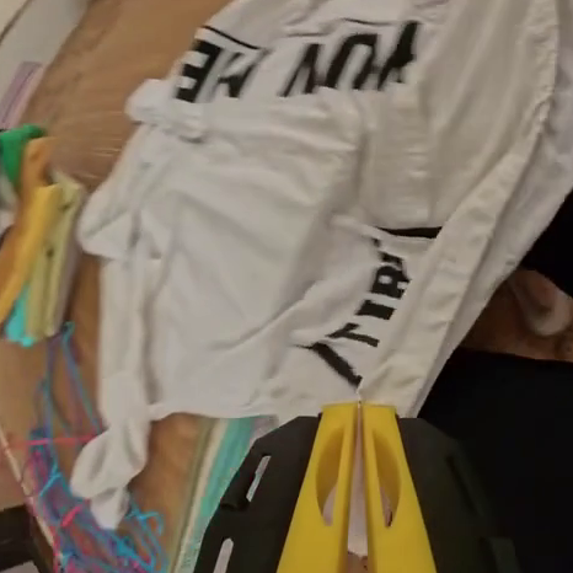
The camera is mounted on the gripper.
<question>Camera-to-pixel <196, 180> range? Give it in cm. No need to be exact. Tell me briefly.</question>
<answer>Looks like 40 centimetres.</answer>
<question>Pixel <411, 263> vs pixel <176, 476>: is the first one nearer the camera?</question>
<answer>Yes.</answer>
<question>farther from camera: pixel <101, 234> or pixel <121, 397>? Tell me briefly.</question>
<answer>Probably pixel <101, 234>.</answer>
<question>Between pixel <274, 486> and pixel <330, 148>, which is further from where the shot was taken? Tell me briefly.</question>
<answer>Pixel <330, 148> is further.</answer>
